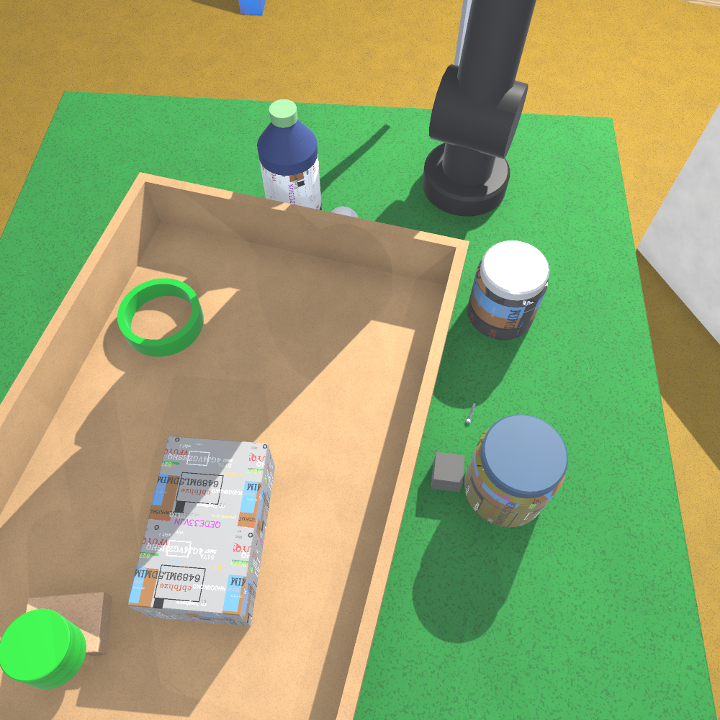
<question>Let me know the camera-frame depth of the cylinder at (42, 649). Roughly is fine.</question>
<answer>The distance from the camera to the cylinder at (42, 649) is 52 cm.</answer>
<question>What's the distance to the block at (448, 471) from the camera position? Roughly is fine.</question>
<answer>The distance between the camera and the block at (448, 471) comes out to 65 cm.</answer>
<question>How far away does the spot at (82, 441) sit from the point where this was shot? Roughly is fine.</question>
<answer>Seen from the camera, the spot at (82, 441) lies at a depth of 69 cm.</answer>
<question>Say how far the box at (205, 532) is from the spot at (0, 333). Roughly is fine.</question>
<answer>Taking depth into account, the box at (205, 532) and the spot at (0, 333) are 38 cm apart.</answer>
